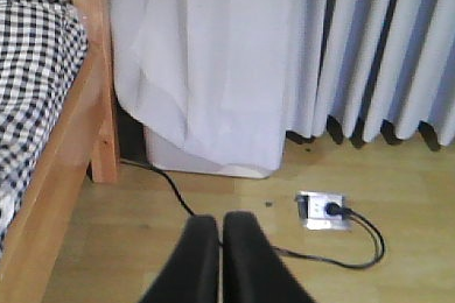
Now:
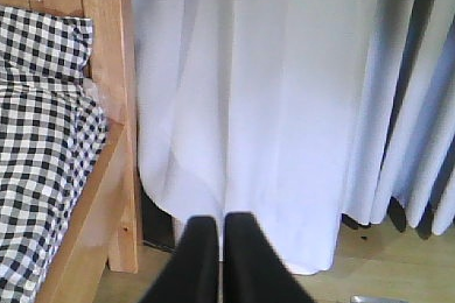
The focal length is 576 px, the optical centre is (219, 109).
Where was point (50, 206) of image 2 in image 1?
[49, 82]
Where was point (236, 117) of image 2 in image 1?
[193, 34]
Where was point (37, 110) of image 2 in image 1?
[33, 16]
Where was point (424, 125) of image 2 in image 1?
[351, 47]
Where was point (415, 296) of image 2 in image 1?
[349, 190]
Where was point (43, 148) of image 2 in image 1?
[40, 43]
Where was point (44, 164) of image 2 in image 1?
[42, 54]
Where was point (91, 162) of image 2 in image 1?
[76, 66]
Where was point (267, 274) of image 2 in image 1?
on the gripper
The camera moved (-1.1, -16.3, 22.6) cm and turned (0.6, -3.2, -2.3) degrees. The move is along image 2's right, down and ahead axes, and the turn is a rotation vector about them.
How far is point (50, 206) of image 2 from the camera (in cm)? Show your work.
Match in image 1: (49, 82)
Lens distortion: small
Without the rotation = (49, 82) rotated by (-0.6, 3.2, 2.3) degrees = (85, 82)
Disparity in y = 82 - 206 = -124 px
Pixels from centre = 82 - 109 = -27 px
Depth = (focal length * move down - pixels from centre * move ahead) / disparity = (576 * (-16.3) - (-27) * 22.6) / (-124) = (-9388.8 - (-610.2)) / (-124) = -8778.6 / (-124) = 70.8 cm
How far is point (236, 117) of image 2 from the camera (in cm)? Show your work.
Match in image 1: (193, 34)
Lens distortion: small
Without the rotation = (193, 34) rotated by (-0.6, 3.2, 2.3) degrees = (228, 40)
Disparity in y = 40 - 117 = -77 px
Pixels from centre = 40 - 109 = -69 px
Depth = (focal length * move down - pixels from centre * move ahead) / disparity = (576 * (-16.3) - (-69) * 22.6) / (-77) = (-9388.8 - (-1559.4)) / (-77) = -7829.4 / (-77) = 101.7 cm
